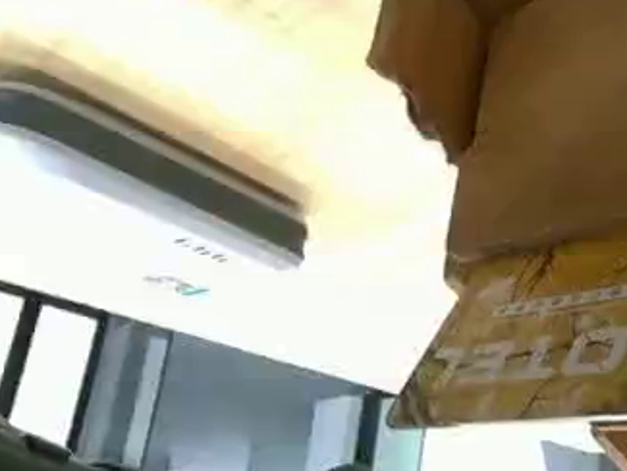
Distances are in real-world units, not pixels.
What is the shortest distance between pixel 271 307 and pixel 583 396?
0.393 m

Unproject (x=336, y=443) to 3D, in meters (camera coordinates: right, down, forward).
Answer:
(0.123, 1.065, 4.268)

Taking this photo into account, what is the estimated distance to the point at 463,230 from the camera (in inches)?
5.86

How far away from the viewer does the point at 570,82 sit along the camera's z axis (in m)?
0.141

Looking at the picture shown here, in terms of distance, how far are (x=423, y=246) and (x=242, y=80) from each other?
124 millimetres

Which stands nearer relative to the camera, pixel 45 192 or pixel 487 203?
pixel 487 203

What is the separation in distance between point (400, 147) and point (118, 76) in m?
0.093

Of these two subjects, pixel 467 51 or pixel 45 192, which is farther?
pixel 45 192

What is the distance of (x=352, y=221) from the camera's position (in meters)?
0.357

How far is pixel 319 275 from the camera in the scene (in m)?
0.423

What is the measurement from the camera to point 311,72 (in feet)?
0.864

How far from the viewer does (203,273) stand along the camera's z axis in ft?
1.173

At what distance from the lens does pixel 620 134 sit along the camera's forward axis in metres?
0.127

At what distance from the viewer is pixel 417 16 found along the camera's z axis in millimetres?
159

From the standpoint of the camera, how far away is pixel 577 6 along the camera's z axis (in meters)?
0.148

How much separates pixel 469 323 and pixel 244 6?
14.1 cm

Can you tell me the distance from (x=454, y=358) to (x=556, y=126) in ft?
0.146

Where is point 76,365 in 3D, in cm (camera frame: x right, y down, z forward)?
(-89.6, 51.2, 341.5)

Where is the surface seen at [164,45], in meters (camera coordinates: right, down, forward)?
(-0.042, -0.056, 0.268)

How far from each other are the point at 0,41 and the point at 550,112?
19.9 cm
